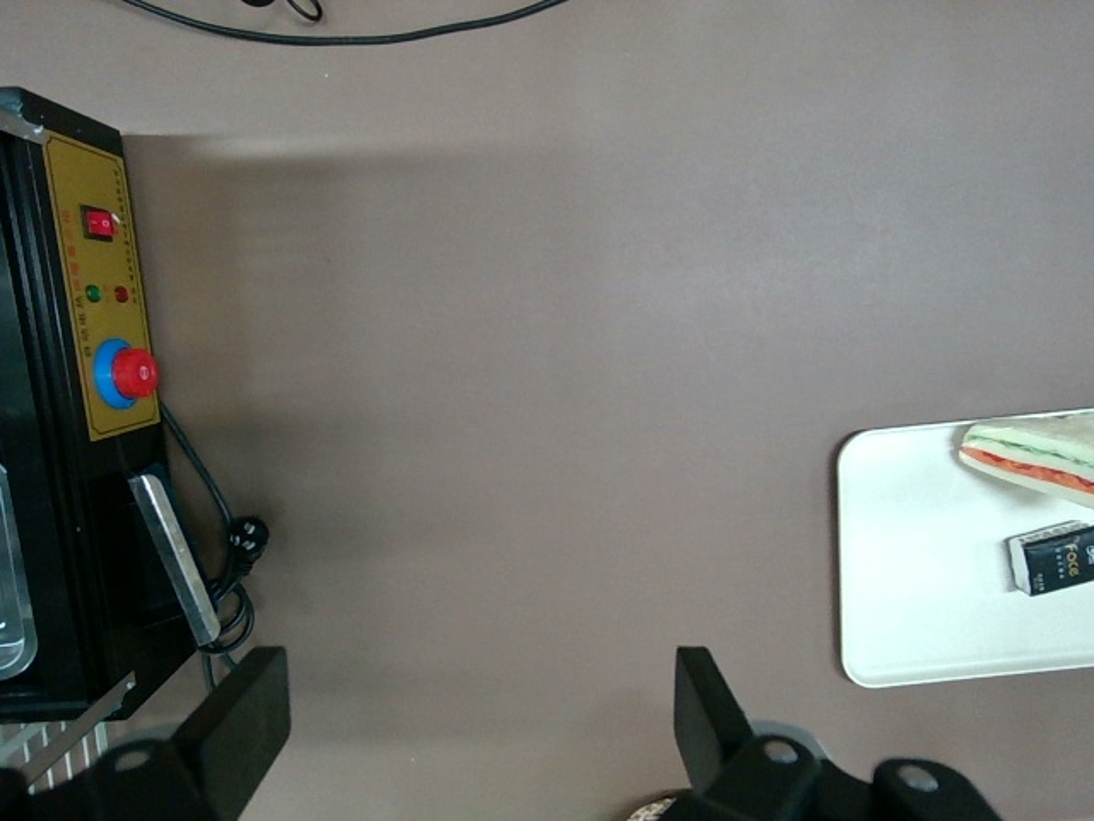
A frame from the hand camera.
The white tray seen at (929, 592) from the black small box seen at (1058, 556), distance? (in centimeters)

11 cm

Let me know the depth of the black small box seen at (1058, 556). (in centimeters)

59 cm

